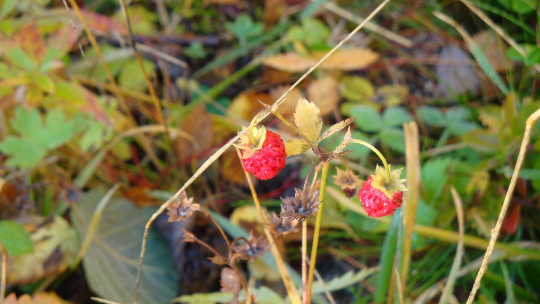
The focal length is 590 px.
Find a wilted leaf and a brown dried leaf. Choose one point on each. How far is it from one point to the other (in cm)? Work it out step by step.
Wilted leaf: at (44, 251), depth ≈ 23.8 cm
Brown dried leaf: at (346, 59), depth ≈ 30.4 cm
Offset in the image plane ≈ 15.8 cm
Depth offset = 30.4 − 23.8 = 6.6 cm
Total distance = √(offset in the image plane² + depth offset²) = √(15.8² + 6.6²) = 17.1 cm
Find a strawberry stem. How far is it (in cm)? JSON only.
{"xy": [372, 149], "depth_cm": 13.9}
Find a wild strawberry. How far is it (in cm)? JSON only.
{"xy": [262, 153], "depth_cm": 14.4}
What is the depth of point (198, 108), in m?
0.285
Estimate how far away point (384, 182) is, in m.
0.149
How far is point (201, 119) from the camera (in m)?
0.282
